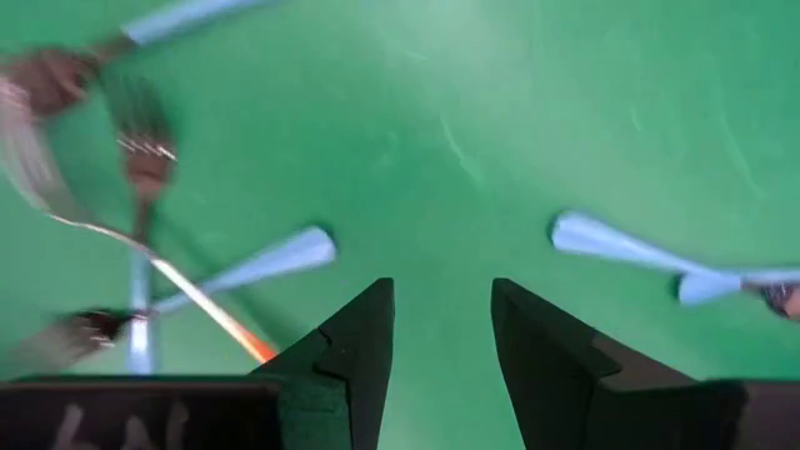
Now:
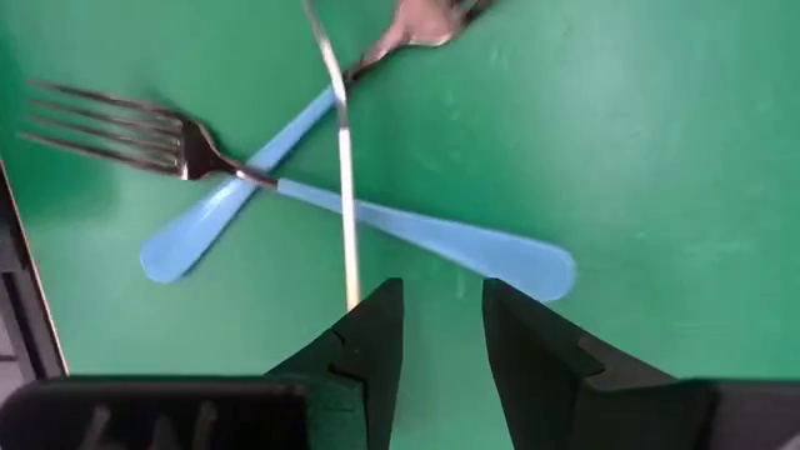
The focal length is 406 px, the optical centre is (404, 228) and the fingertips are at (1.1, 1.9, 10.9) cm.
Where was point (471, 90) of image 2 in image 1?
[208, 188]
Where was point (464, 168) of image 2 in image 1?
[234, 224]
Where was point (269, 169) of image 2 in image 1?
[146, 306]
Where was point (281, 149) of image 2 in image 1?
[141, 294]
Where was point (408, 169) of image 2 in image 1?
[211, 250]
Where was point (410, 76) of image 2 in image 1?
[173, 208]
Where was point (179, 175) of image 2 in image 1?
[102, 351]
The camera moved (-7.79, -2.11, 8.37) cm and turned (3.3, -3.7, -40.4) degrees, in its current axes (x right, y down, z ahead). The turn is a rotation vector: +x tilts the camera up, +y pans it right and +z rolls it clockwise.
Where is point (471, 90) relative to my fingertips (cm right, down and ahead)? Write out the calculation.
Match in image 1: (208, 188)
Lens distortion: small
With the camera's turn undone = (208, 188) rotated by (-3.3, 3.7, 40.4) degrees = (301, 106)
Shift in x = 301 - 471 = -170 px
Pixels from centre = 301 - 404 = -103 px
Depth = (focal length × move right - pixels from centre × move ahead) / shift = (406 × (-7.79) - (-103) × 8.37) / (-170) = (-3162.74 - (-862.11)) / (-170) = -2300.63 / (-170) = 13.5 cm
Right of the camera = (x - centre x) × depth / focal length = (471 - 404) × 13.5 / 406 = 2.2 cm
Down from the camera = (y - centre y) × depth / focal length = (90 - 228) × 13.5 / 406 = -4.6 cm
Offset = (right, down, depth) - fingertips = (2.2, -4.6, 13.5) - (1.1, 1.9, 10.9) = (1.1, -6.5, 2.6) cm
If I closed now, would that point be between the fingertips? no
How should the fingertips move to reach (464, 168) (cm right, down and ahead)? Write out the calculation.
Match in image 1: (234, 224)
Lens distortion: small
With the camera's turn undone = (234, 224) rotated by (-3.3, 3.7, 40.4) degrees = (297, 148)
Shift in x = 297 - 464 = -167 px
Pixels from centre = 297 - 404 = -107 px
Depth = (focal length × move right - pixels from centre × move ahead) / shift = (406 × (-7.79) - (-107) × 8.37) / (-167) = (-3162.74 - (-895.59)) / (-167) = -2267.15 / (-167) = 13.6 cm
Right of the camera = (x - centre x) × depth / focal length = (464 - 404) × 13.6 / 406 = 2.0 cm
Down from the camera = (y - centre y) × depth / focal length = (168 - 228) × 13.6 / 406 = -2.0 cm
Offset = (right, down, depth) - fingertips = (2.0, -2.0, 13.6) - (1.1, 1.9, 10.9) = (0.9, -3.9, 2.7) cm
If I closed now, would that point be between the fingertips? no
